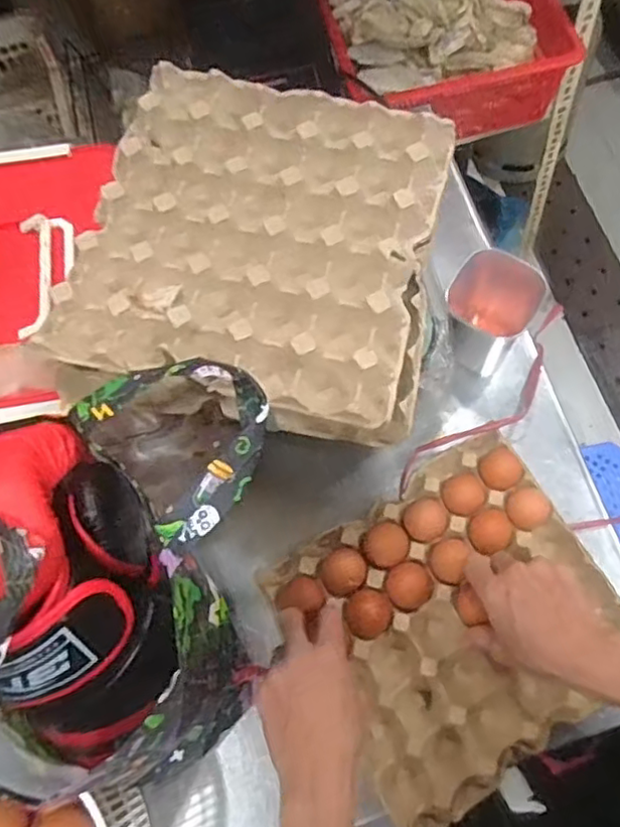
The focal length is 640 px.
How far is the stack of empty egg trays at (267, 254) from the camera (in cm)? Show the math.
Endpoints: (28, 339), (413, 413)
Actual size ~ 34.0 cm
Size in pixels = sqrt((413 - 28)**2 + (413 - 339)**2) = 392 px
Distance from the camera = focal length * actual size / size in pixels = 640 * 34.0 / 392 = 55.5 cm
